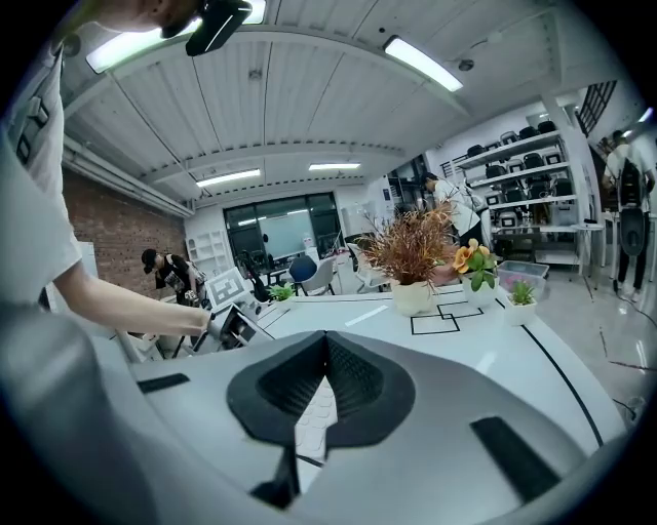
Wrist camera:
- depth margin the surface at 253,247 over the surface at 345,306: 12.4 ft
- straight-line distance the surface at 322,310 to the surface at 253,247: 14.3 ft
- spatial distance the surface at 211,161 to the surface at 291,135: 4.7 ft
- farther-by the surface at 211,161 vs the surface at 322,310: 5.1 ft
